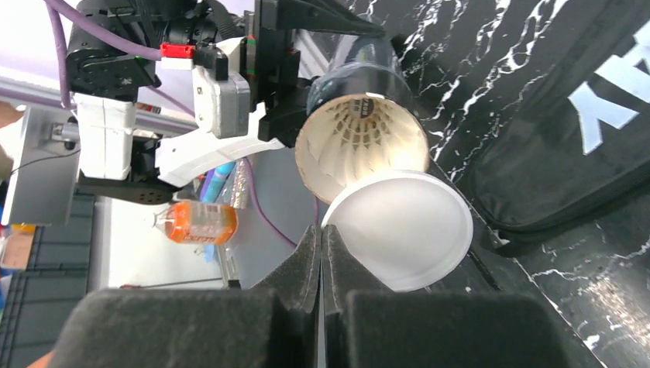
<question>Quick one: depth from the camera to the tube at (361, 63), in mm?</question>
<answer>approximately 197 mm</answer>
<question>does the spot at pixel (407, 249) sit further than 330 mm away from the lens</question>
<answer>no</answer>
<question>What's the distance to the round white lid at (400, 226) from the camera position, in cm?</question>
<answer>approximately 13.6 cm</answer>
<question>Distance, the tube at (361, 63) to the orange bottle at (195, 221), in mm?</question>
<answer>approximately 659 mm</answer>
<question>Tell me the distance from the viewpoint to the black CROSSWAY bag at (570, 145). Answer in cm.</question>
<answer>approximately 28.7 cm</answer>
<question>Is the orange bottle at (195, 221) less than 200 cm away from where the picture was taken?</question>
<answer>yes</answer>
